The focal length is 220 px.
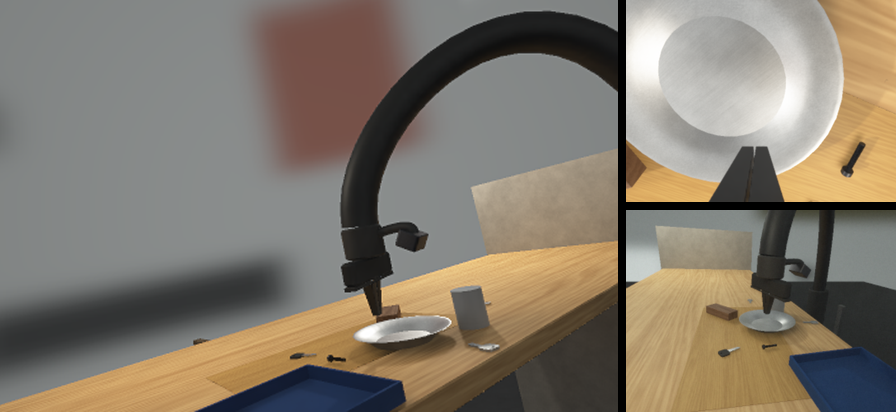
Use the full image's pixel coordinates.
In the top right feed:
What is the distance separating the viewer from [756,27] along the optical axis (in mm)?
126

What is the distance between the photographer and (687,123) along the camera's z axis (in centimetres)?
16.0

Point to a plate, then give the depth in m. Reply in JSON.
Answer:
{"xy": [711, 56], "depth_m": 0.137}

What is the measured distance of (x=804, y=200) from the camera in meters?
0.194

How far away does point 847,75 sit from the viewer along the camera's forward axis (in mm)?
140

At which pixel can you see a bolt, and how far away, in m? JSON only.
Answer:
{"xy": [854, 157], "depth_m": 0.160}

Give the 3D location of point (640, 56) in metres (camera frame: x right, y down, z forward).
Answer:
(-0.071, -0.026, 0.135)

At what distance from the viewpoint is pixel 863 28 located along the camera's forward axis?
0.126 metres

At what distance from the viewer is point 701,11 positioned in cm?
12.4

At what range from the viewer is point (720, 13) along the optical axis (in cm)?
12.4

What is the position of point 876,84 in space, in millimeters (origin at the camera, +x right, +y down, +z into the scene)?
(77, -11, 141)

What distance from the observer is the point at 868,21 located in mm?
125
